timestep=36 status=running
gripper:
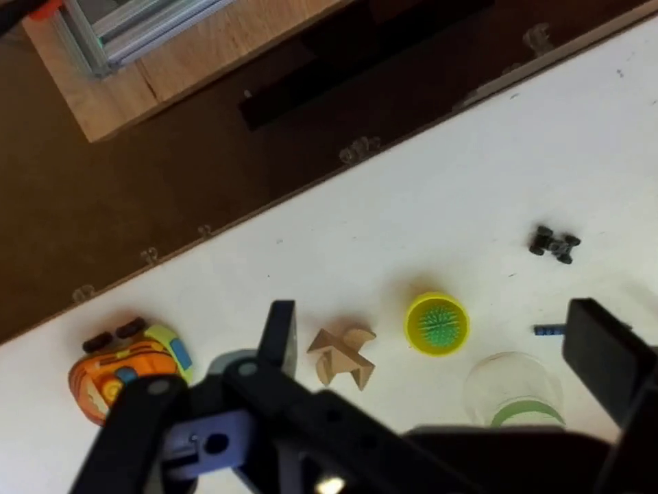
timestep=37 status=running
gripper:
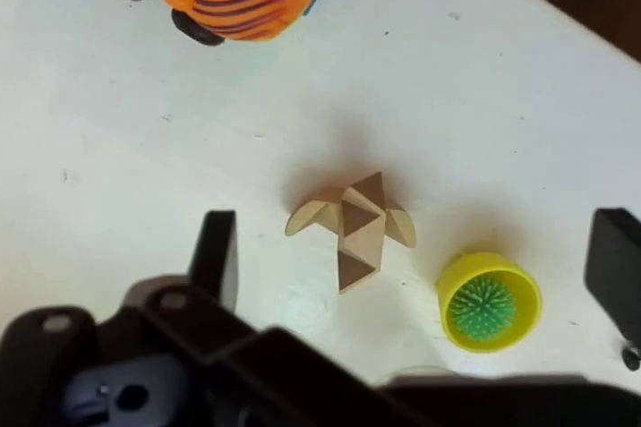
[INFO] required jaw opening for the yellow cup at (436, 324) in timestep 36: 6 cm
